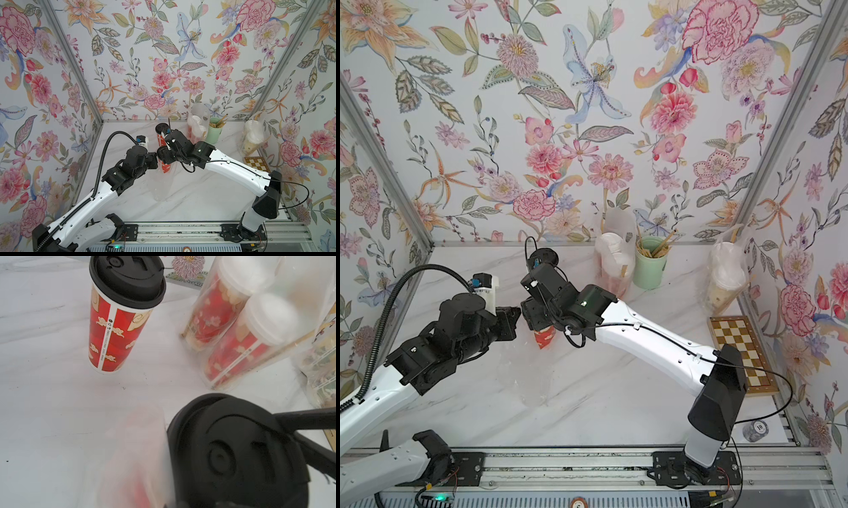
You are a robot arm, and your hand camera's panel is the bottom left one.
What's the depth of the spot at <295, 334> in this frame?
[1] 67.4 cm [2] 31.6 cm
[2] 31.6 cm
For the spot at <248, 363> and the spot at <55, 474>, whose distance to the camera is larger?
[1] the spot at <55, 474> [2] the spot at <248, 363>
[2] the spot at <248, 363>
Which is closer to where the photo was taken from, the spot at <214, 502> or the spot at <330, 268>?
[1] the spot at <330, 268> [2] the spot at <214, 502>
[2] the spot at <214, 502>
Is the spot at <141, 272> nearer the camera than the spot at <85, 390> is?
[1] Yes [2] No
[1] Yes
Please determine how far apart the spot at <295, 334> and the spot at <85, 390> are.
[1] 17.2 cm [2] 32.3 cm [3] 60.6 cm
[2] 32.3 cm
